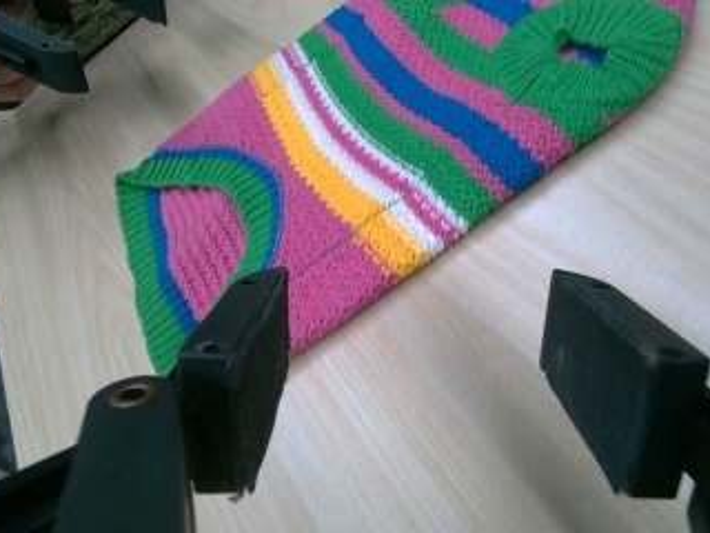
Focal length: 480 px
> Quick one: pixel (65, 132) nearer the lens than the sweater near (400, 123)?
No.
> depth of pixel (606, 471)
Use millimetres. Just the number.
78
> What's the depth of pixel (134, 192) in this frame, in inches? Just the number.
10.4
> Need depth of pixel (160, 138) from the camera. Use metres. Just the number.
0.289
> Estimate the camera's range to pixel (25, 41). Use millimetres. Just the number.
215
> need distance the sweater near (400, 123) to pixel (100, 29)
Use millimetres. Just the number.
291
